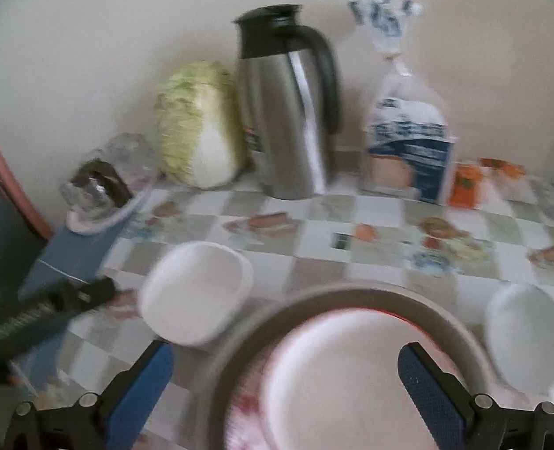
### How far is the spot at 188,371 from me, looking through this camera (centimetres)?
24.4 cm or so.

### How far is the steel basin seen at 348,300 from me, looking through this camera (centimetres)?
21.1 cm or so.

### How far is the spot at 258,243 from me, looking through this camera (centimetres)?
35.4 cm or so.

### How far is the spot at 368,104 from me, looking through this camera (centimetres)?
31.8 cm or so.

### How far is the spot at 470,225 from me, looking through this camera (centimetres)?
30.9 cm or so.

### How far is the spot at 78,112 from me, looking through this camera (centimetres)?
57.0 cm or so.

